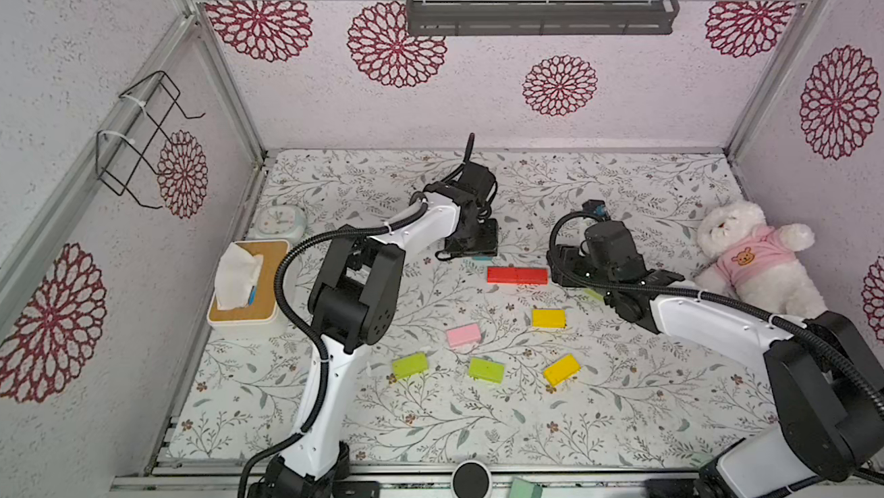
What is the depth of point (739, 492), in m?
0.632
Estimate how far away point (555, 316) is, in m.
0.960
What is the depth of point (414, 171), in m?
1.207
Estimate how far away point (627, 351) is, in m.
0.918
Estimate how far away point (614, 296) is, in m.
0.704
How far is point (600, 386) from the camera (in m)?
0.881
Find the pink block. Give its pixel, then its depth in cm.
(470, 333), 93.3 cm
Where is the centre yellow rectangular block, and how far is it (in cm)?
(540, 317), 96.5 cm
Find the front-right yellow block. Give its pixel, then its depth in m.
(562, 369), 0.892 m
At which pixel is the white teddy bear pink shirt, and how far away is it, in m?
(753, 261), 0.929 m
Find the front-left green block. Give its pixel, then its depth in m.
(418, 363), 0.904 m
